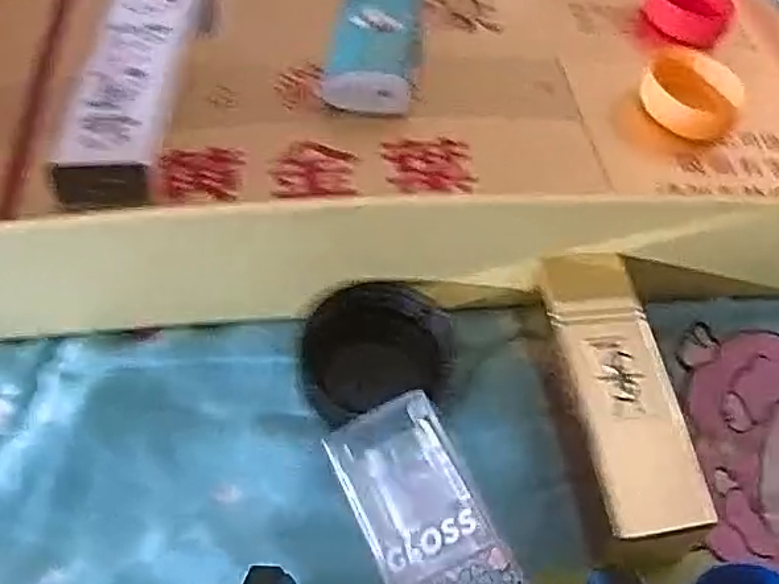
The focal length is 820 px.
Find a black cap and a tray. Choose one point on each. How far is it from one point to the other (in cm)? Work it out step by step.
Black cap: at (378, 358), depth ≈ 15.9 cm
Tray: at (408, 272), depth ≈ 15.7 cm
Offset in the image plane ≈ 1.8 cm
Depth offset = 15.9 - 15.7 = 0.2 cm
Straight-line distance = √(offset in the image plane² + depth offset²) = √(1.8² + 0.2²) = 1.8 cm
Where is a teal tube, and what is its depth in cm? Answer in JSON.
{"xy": [382, 21], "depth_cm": 20.5}
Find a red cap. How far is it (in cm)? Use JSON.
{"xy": [688, 8], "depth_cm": 24.9}
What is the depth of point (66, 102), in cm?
19.4
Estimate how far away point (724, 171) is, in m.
0.212
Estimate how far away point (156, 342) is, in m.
0.156
